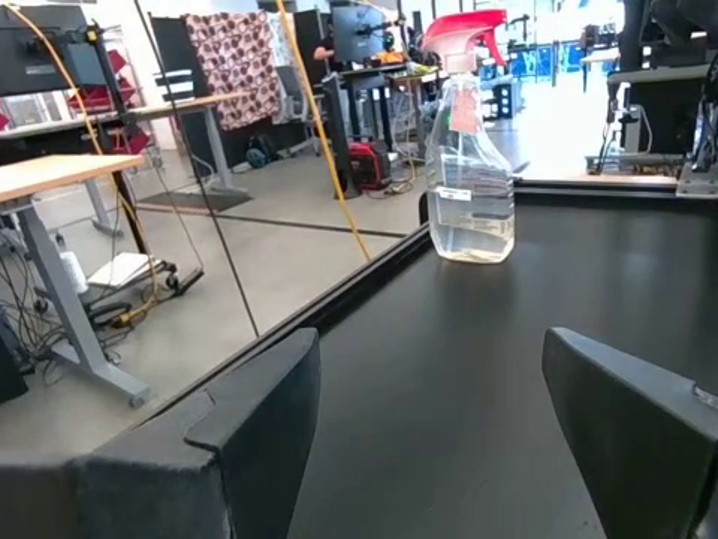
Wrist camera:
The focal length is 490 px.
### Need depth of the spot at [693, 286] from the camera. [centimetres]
Close to 45.8 centimetres.

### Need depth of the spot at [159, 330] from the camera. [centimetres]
Close to 241.5 centimetres.

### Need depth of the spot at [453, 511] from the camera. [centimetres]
Close to 27.2 centimetres.

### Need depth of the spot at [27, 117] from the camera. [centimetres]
Close to 264.7 centimetres.

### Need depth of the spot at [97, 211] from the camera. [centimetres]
Close to 360.7 centimetres.

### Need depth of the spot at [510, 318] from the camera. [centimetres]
Close to 46.0 centimetres.

